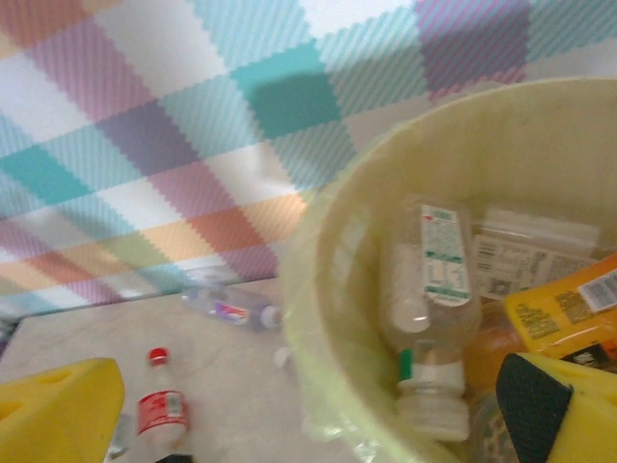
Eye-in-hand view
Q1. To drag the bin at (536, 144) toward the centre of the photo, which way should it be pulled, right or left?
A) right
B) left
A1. B) left

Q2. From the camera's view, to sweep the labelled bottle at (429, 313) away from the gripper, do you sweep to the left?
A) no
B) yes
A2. A) no

